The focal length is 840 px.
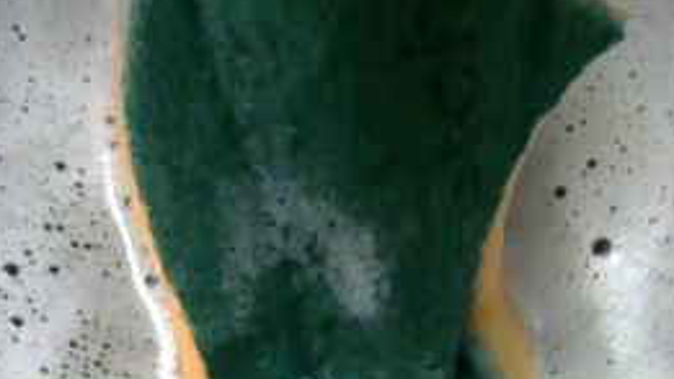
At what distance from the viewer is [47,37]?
0.139 meters

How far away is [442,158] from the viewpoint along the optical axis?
0.387 ft

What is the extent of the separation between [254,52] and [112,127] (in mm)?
39

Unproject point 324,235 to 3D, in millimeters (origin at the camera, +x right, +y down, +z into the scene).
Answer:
(-1, 7, 120)

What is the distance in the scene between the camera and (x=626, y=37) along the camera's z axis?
147 mm

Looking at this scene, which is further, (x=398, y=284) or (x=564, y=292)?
(x=564, y=292)

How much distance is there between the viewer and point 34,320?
0.485 feet

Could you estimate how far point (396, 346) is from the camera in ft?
0.406

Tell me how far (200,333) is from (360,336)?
0.90 inches

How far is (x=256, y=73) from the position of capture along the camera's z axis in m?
0.115

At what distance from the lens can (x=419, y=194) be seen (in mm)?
119

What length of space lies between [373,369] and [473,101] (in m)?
0.042

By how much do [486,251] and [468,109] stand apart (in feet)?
0.074

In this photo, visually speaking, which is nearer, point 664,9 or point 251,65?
point 251,65

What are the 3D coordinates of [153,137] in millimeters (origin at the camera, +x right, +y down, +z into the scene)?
(-24, -6, 116)

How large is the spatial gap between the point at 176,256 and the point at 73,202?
34mm

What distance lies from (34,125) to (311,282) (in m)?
0.054

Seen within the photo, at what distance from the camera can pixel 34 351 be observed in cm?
14.9

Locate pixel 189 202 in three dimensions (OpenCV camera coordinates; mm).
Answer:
(-19, 2, 117)

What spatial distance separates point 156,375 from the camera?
15.2cm

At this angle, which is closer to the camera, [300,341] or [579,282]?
[300,341]
